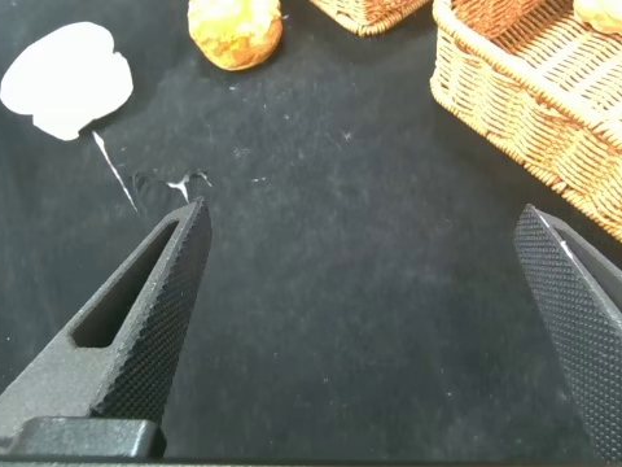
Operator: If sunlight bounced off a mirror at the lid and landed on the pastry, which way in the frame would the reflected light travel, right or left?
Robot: right
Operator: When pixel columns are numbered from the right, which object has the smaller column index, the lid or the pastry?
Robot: the pastry
